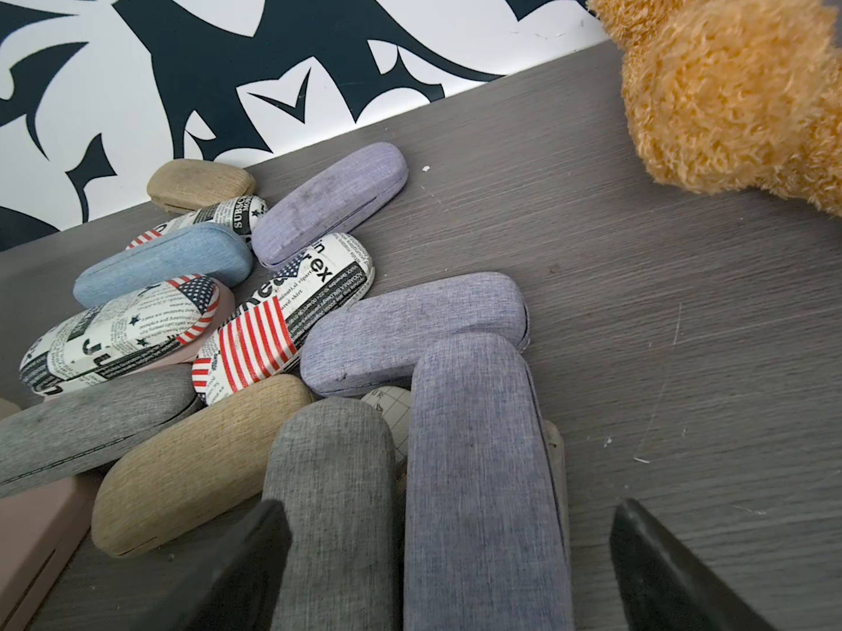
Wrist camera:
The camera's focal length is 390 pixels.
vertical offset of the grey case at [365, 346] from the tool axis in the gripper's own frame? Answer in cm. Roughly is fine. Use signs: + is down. +5
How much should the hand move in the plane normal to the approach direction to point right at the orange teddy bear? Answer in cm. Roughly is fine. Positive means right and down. +10, -8
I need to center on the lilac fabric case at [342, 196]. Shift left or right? left
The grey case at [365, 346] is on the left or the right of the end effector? left
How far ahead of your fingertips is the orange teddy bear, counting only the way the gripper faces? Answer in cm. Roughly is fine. 9
